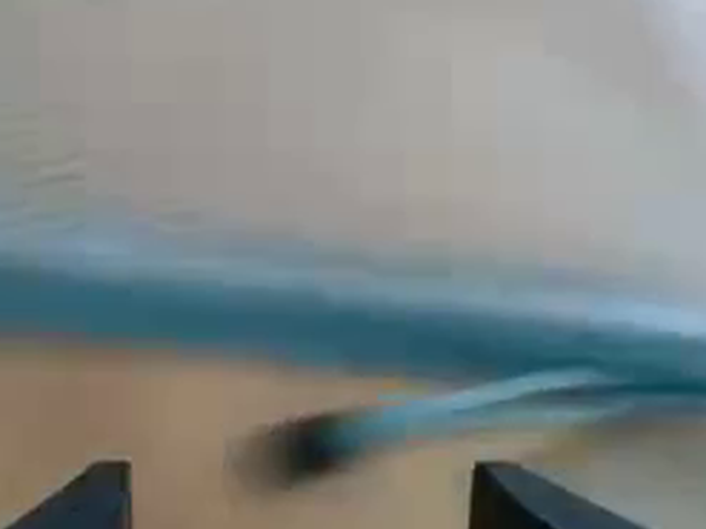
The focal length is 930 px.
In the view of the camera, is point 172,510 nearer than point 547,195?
Yes

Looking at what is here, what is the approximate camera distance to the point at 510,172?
0.21 meters

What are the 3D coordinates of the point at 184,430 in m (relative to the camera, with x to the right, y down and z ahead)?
(-0.031, 0.031, 0.168)

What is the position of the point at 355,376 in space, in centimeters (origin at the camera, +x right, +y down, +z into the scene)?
(0.0, 2.2, 18.3)

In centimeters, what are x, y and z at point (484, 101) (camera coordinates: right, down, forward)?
(2.8, -3.5, 21.4)

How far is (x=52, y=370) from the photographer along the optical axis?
0.16 metres

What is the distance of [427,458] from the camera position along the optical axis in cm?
18.1

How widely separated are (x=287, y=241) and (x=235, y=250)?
1.1 centimetres

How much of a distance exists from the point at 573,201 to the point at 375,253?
4.8 centimetres

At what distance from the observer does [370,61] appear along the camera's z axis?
0.684 feet

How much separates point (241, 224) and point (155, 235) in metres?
0.02

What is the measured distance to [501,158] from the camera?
0.688 feet

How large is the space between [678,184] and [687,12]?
48mm

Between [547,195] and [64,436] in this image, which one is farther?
[547,195]

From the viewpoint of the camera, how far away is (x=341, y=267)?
0.19m

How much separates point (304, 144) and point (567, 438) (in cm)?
8.0

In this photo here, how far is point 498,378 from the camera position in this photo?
0.19 m

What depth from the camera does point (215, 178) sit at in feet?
0.61

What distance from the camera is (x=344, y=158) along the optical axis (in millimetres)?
197

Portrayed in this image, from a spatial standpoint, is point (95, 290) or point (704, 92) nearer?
point (95, 290)

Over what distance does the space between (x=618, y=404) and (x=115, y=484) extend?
0.431ft
